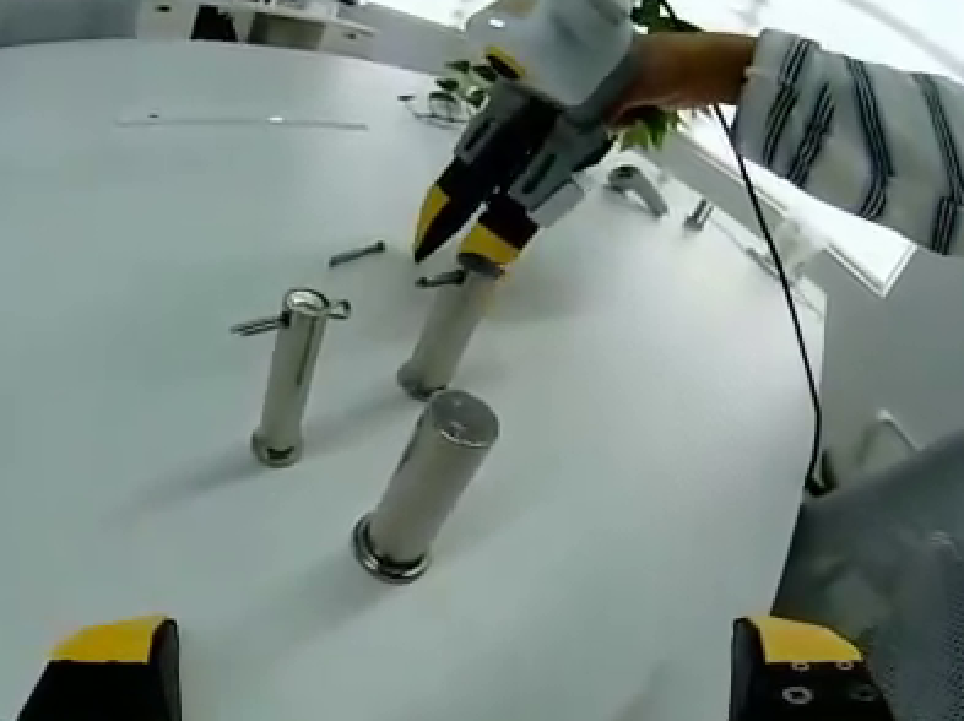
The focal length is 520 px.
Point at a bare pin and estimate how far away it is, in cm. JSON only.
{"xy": [425, 489], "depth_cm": 13.5}
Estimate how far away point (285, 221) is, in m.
0.30
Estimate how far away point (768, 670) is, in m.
0.08
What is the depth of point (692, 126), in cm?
200.2
